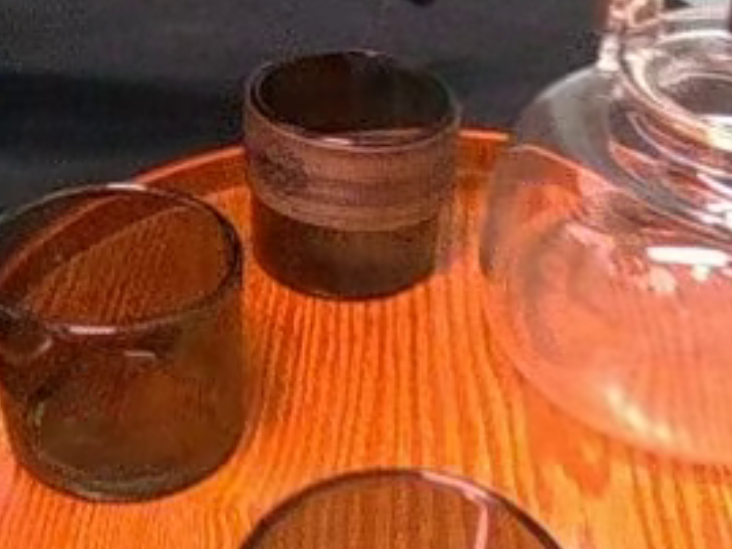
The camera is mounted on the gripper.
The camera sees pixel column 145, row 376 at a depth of 26cm.
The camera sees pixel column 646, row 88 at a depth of 30cm.
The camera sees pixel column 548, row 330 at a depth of 31cm.
